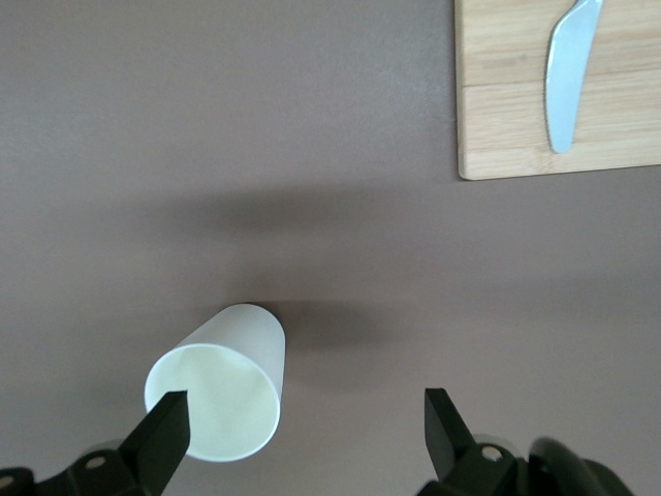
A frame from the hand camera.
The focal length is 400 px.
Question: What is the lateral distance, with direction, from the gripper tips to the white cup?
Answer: left 6.3 centimeters

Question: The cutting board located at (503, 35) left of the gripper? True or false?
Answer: false

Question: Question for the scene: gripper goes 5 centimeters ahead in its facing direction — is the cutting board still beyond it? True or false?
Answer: true

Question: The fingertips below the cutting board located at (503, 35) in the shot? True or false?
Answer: true

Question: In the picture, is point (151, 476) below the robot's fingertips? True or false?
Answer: true

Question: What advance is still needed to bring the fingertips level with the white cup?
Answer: 12.2 centimeters

